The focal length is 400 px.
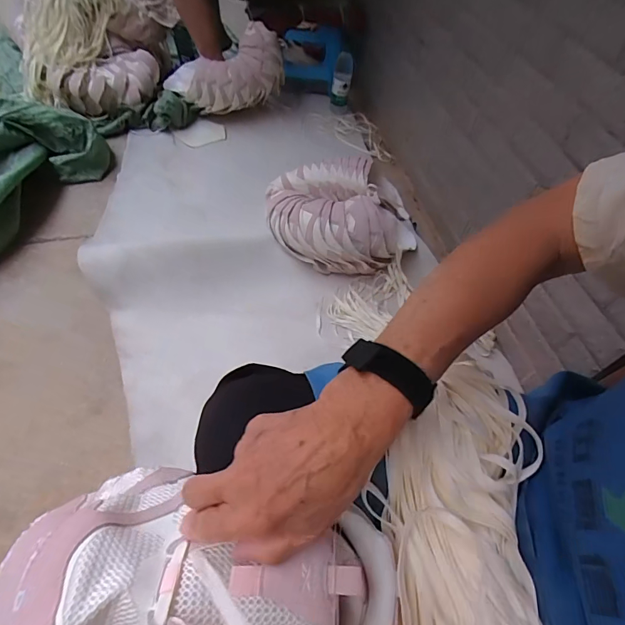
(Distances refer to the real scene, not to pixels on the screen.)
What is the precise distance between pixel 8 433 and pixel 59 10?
1312mm

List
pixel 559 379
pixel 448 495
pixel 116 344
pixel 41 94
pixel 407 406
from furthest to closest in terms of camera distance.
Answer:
pixel 41 94 > pixel 116 344 > pixel 559 379 > pixel 448 495 > pixel 407 406

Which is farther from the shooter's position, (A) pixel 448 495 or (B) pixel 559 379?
(B) pixel 559 379

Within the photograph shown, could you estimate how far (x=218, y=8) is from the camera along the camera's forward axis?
157.8cm

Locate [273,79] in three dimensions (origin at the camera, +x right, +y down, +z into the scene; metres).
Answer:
(-0.135, -0.838, 1.397)

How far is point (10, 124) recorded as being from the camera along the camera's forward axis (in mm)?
1098

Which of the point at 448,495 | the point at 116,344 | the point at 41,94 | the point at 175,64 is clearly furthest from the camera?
the point at 175,64

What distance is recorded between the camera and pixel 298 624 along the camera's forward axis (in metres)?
0.245

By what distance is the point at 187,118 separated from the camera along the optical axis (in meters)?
1.400

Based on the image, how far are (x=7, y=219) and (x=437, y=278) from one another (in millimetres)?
1122

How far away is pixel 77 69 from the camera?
1.331m

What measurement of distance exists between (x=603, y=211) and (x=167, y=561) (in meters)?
0.353

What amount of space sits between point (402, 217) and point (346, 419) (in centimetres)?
93.1

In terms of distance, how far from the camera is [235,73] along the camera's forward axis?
1344 mm

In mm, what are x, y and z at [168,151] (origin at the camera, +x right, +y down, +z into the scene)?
(-478, -540, 1339)

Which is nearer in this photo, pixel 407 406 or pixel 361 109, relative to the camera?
pixel 407 406

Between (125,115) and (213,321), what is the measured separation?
904 mm

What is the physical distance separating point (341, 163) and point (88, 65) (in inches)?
38.68

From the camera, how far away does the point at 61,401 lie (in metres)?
0.803

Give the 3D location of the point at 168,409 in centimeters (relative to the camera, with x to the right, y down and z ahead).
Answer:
(-27.3, 18.6, 78.8)

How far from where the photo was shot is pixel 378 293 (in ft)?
3.181

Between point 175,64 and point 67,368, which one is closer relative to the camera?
point 67,368

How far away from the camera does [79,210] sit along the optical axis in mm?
1145
